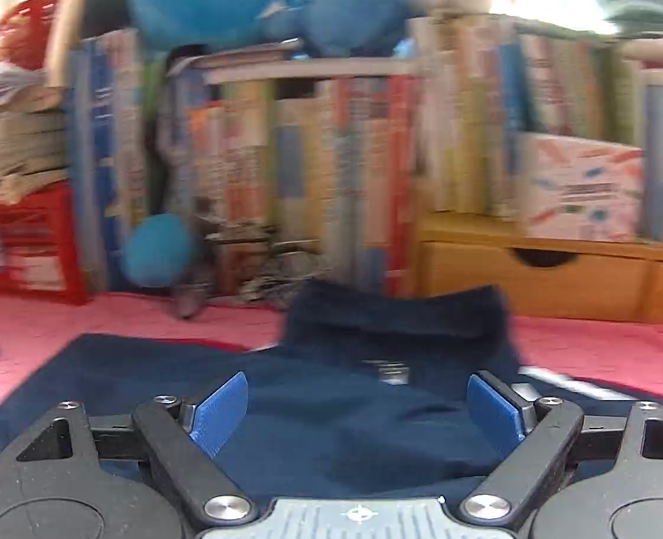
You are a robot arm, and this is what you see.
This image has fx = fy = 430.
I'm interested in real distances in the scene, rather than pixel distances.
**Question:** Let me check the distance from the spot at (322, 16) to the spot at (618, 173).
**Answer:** The spot at (322, 16) and the spot at (618, 173) sit about 31.1 centimetres from each other.

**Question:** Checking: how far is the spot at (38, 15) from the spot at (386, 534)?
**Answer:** Taking depth into account, the spot at (38, 15) and the spot at (386, 534) are 57.5 centimetres apart.

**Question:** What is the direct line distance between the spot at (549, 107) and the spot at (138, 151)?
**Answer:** Measured in 3D, the distance from the spot at (549, 107) to the spot at (138, 151) is 41.8 centimetres.

